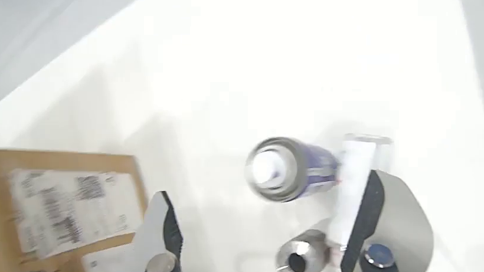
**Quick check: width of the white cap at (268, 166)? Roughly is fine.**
1 inch.

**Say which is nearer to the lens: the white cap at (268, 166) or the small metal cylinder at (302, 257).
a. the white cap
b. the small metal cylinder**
a.

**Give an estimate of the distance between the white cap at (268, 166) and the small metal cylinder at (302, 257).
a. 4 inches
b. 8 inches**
a.

